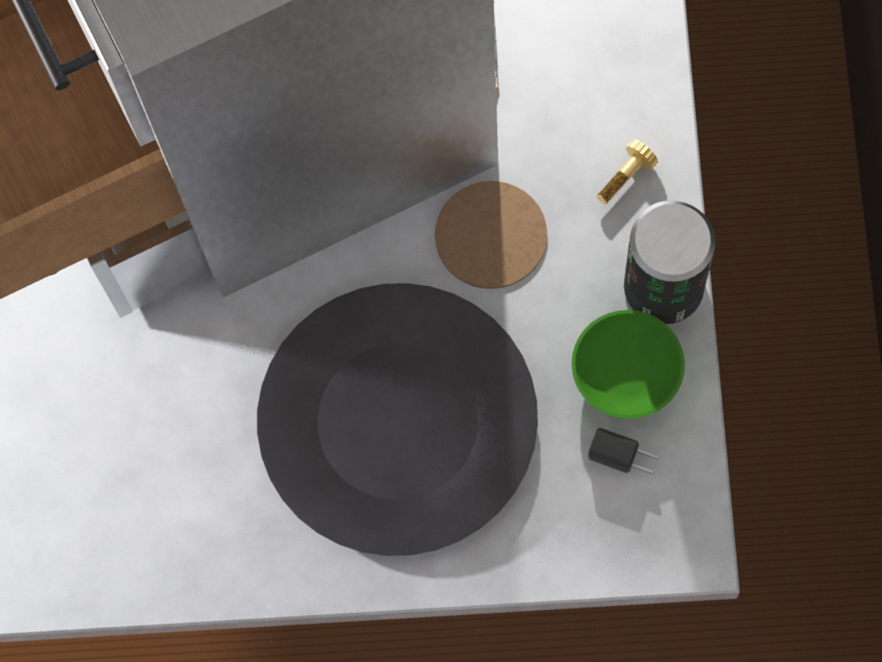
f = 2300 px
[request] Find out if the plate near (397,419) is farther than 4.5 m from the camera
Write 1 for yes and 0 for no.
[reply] 0
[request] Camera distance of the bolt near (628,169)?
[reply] Approx. 1.90 m
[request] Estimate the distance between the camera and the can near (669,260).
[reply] Approx. 1.77 m
